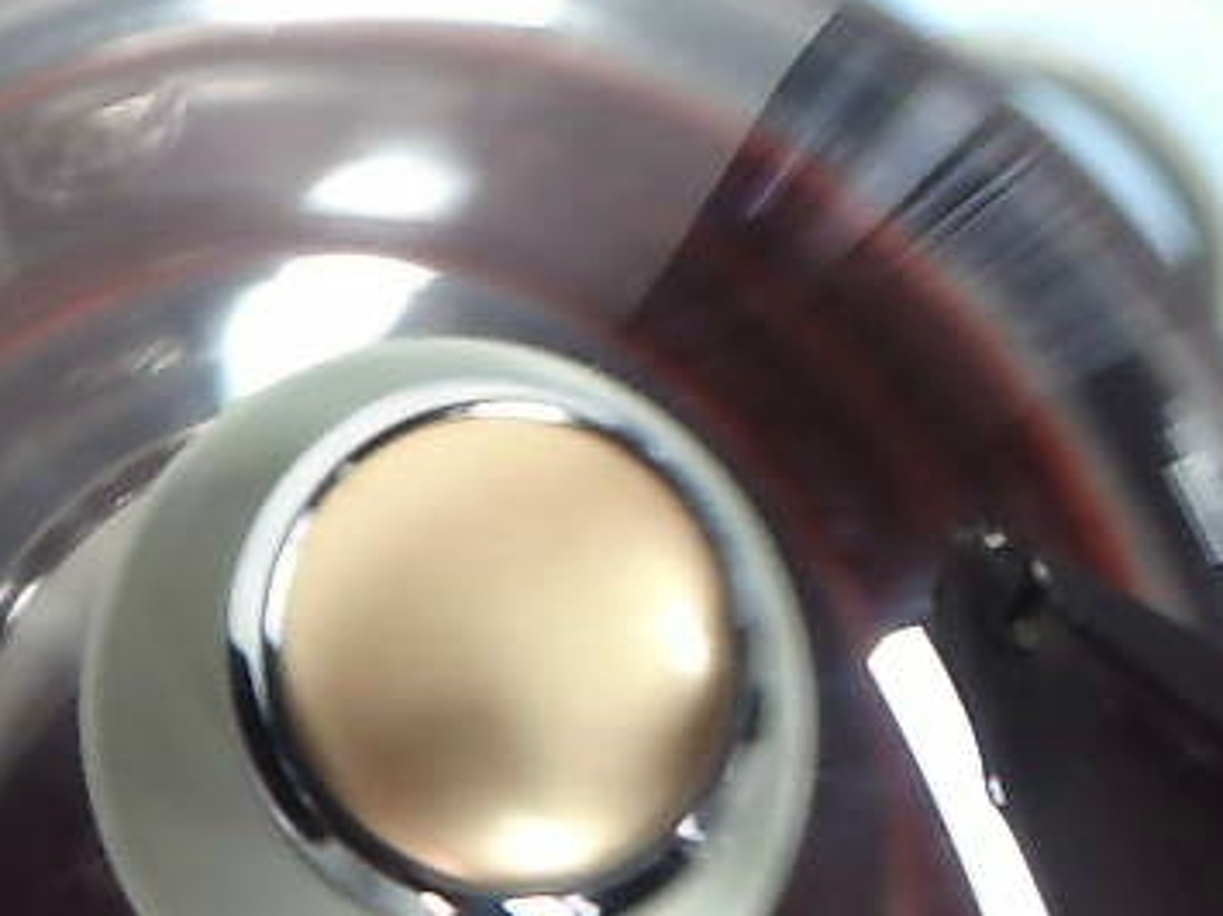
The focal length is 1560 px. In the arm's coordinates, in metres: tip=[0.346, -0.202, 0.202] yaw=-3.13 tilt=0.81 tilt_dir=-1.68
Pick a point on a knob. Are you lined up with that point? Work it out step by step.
Knob: at (487, 652)
Going straight down, the gripper lands at: (458, 576)
Offset right in the image ≈ 0.002 m
Offset up in the image ≈ -0.008 m
Image right, in the arm's axes = (cos(yaw), sin(yaw)) = (cos(-3.13), sin(-3.13)) = (-1.000, -0.012)
Image up, in the arm's axes = (-sin(yaw), cos(yaw)) = (0.012, -1.000)
Move = offset right · image right + offset up · image up = 0.002 · (-1.000, -0.012) + (-0.008) · (0.012, -1.000) = (-0.002, 0.008) m
Goal = tip + move = (0.346, -0.202) + (-0.002, 0.008) = (0.344, -0.194) m
Distance to move = √((-0.002)² + 0.008²) = 0.008 m
Lined up (within 0.02 m)? 0.008 < 0.02, so yes
